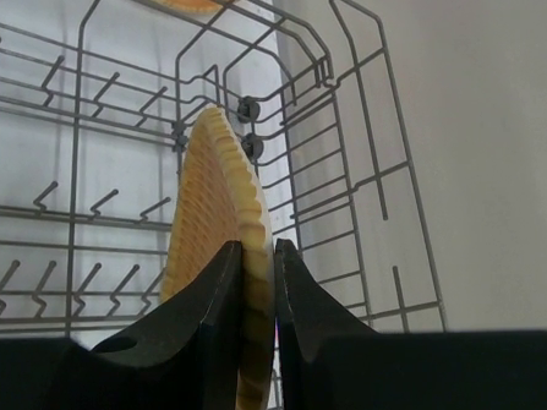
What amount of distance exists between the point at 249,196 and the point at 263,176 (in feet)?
1.457

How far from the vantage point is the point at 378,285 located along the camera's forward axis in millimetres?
552

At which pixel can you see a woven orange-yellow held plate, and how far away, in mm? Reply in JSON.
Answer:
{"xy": [212, 200], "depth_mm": 186}

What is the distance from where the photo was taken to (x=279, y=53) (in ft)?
2.393

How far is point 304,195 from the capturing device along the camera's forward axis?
52.8cm

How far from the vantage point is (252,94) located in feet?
2.176

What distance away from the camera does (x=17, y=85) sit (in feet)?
1.474

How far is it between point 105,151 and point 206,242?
0.334 meters

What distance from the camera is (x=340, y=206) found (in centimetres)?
49.8

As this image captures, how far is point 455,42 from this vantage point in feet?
1.721

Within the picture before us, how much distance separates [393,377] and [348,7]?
69.0cm

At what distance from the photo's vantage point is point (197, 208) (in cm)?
20.5

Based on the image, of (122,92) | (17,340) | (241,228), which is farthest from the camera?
(122,92)

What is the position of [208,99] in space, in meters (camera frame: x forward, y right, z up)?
(0.570, -0.077, 0.125)

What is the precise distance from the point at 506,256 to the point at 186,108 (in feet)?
1.268

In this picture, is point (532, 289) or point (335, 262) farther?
point (335, 262)

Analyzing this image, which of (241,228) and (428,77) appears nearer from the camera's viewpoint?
(241,228)

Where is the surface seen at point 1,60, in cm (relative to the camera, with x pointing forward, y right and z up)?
(45.1, -25.7, 13.6)
